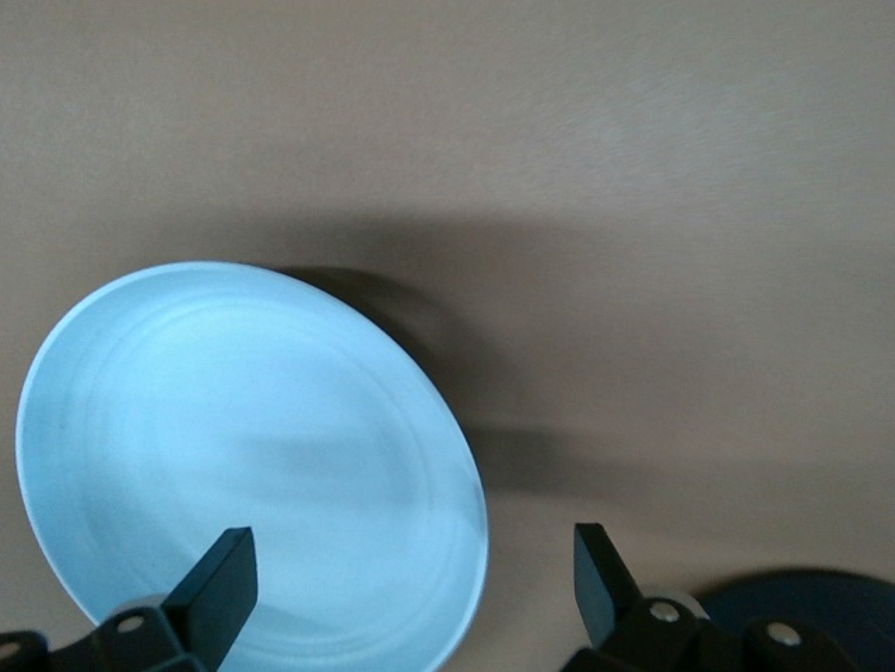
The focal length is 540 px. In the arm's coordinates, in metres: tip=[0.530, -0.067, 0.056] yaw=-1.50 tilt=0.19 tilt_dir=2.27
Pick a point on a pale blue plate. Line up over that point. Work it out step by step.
Pale blue plate: pixel (252, 462)
Where the gripper would land: (442, 459)
Error right in the picture ≈ -0.084 m
Error up in the picture ≈ -0.009 m
Picture right, in the arm's axes = (cos(yaw), sin(yaw)) = (cos(-1.50), sin(-1.50)) = (0.071, -0.997)
Picture up, in the arm's axes = (-sin(yaw), cos(yaw)) = (0.997, 0.071)
Move = error right × picture right + error up × picture up = -0.084 × (0.071, -0.997) + (-0.009) × (0.997, 0.071) = (-0.015, 0.083) m
Target = tip + move = (0.530, -0.067) + (-0.015, 0.083) = (0.515, 0.016) m
Length of the move = √((-0.015)² + 0.083²) = 0.084 m
Already lined up (within 0.02 m)? 0.084 ≥ 0.02, so no
